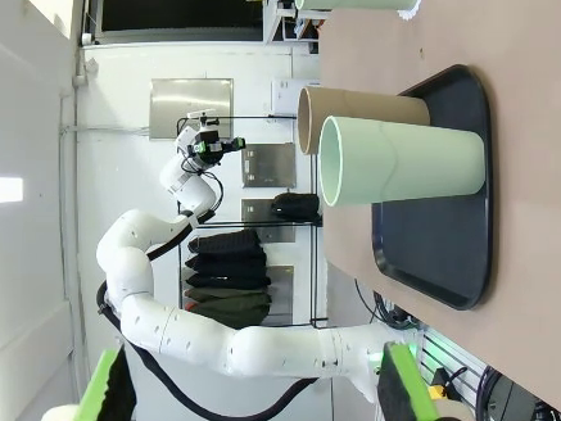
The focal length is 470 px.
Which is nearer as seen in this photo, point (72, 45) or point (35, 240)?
point (35, 240)

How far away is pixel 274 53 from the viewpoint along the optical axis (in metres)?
4.49

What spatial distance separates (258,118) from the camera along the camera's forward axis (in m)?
4.50

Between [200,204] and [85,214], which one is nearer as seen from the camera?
[200,204]

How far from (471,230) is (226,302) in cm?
342.9

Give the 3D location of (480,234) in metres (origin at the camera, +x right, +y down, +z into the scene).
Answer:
(0.206, 0.023, 0.451)

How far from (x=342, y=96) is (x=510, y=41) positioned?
0.22m

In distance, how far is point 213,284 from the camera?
12.452 feet

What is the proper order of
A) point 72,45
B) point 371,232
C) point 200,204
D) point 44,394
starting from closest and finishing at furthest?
point 371,232 < point 200,204 < point 44,394 < point 72,45

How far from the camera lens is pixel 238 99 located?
4.48 m

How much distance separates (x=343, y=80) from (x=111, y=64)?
13.250ft

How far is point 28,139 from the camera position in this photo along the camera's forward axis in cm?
338.2

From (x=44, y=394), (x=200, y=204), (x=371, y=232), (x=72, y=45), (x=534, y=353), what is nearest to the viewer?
(x=534, y=353)

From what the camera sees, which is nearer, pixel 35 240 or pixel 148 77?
pixel 35 240

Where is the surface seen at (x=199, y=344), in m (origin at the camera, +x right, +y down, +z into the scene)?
(-0.155, 0.261, 0.874)

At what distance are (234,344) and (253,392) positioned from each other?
3.79m

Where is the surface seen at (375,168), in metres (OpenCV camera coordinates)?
(0.085, -0.037, 0.409)

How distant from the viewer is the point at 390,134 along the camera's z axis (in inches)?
16.41

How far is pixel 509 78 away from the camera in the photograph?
15.41 inches

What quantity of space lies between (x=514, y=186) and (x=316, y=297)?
3952 mm

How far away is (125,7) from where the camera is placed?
4.34 m

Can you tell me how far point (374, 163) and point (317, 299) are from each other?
3.96 m

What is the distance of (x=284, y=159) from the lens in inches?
177.93
